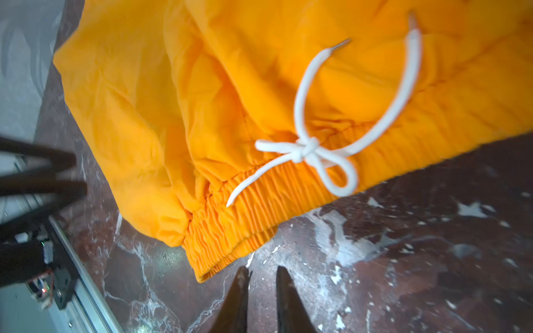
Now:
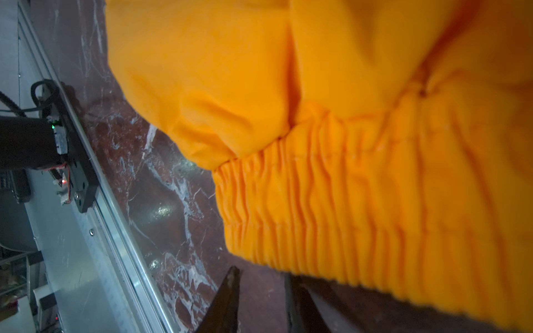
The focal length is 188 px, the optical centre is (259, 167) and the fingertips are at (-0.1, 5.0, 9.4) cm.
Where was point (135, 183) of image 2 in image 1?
[109, 261]
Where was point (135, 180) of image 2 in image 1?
[109, 258]
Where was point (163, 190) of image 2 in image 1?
[128, 256]
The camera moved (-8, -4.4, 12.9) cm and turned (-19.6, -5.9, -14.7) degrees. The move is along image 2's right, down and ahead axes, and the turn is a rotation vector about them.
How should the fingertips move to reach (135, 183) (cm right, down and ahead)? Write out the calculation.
Same point in image 1: (109, 261)
Lens distortion: small, but non-square pixels can throw off triangulation
Depth ≈ 18.4 cm
Right of the camera = (x - centre x) · depth / focal length = (135 - 259) · 18.4 / 188 = -12.1 cm
Down from the camera = (y - centre y) · depth / focal length = (183 - 167) · 18.4 / 188 = 1.6 cm
Offset = (right, down, depth) - fingertips = (-12.1, 1.6, 18.4) - (-0.1, 5.0, 9.4) = (-12.0, -3.4, 9.0) cm
Is that point where the fingertips would close? no
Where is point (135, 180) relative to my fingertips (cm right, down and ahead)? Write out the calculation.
Same point in image 1: (109, 258)
Lens distortion: small, but non-square pixels can throw off triangulation
Depth ≈ 18.4 cm
Right of the camera = (x - centre x) · depth / focal length = (135 - 259) · 18.4 / 188 = -12.1 cm
Down from the camera = (y - centre y) · depth / focal length = (180 - 167) · 18.4 / 188 = 1.3 cm
Offset = (right, down, depth) - fingertips = (-12.1, 1.3, 18.4) - (-0.1, 5.0, 9.4) = (-12.0, -3.7, 9.0) cm
Is that point where the fingertips would close? no
